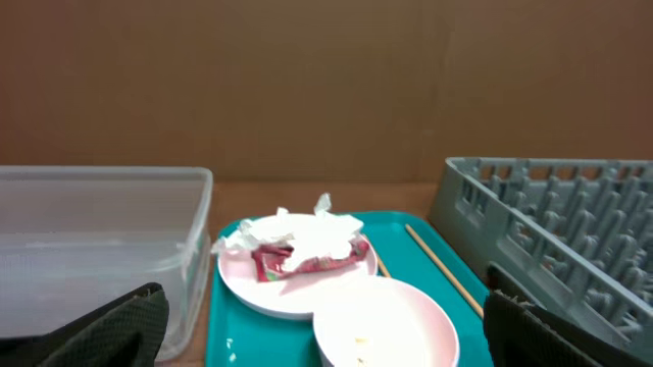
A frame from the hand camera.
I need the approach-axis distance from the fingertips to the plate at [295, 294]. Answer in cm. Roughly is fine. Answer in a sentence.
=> The along-axis distance from the fingertips to the plate at [295, 294] works out to 20 cm.
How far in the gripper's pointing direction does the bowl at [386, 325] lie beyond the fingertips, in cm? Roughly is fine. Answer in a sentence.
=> Only counting the approach direction, the bowl at [386, 325] is forward of the fingertip plane by 16 cm.
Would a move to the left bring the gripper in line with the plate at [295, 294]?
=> Yes
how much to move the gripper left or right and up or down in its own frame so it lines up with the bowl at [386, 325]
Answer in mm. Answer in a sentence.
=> The alignment correction needed for the bowl at [386, 325] in the gripper frame is 58 mm to the right and 196 mm down.
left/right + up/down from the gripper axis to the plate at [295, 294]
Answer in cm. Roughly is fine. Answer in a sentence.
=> In the tool frame, pointing the fingers straight at the plate at [295, 294] calls for a shift of 3 cm to the left and 19 cm down.
